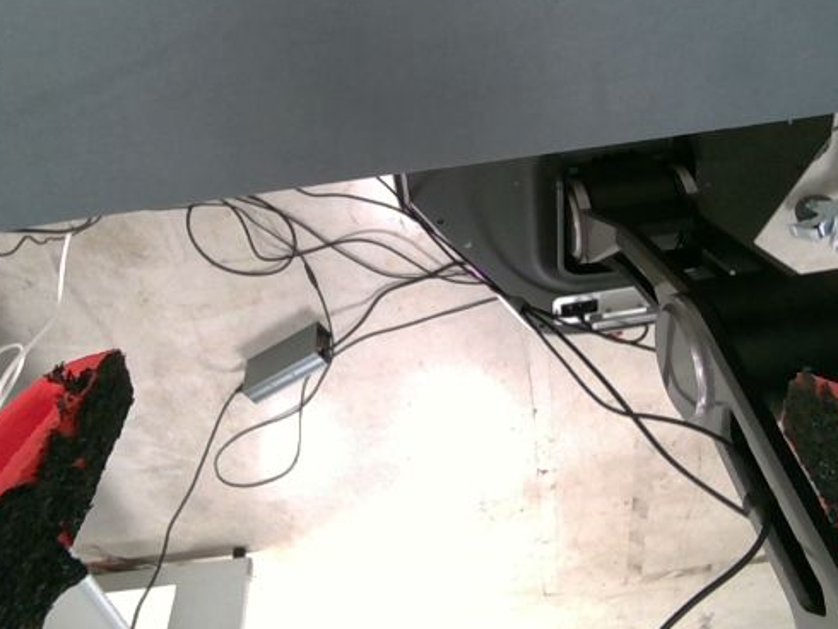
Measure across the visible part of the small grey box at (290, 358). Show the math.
Physical size ≈ 23.9 cm
Edges: (243, 385), (329, 338)
Apparent size = √((329 - 243)² + (385 - 338)²) = 98 px
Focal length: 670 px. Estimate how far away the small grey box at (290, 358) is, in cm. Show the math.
Distance = focal length · physical size / apparent size = 670 · 23.9 / 98 = 163.4 cm
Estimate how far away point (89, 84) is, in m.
0.26
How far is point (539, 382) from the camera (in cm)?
173.2
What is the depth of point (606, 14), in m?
0.26
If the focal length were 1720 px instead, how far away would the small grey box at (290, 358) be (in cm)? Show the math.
Distance = focal length · physical size / apparent size = 1720 · 23.9 / 98 = 419.5 cm
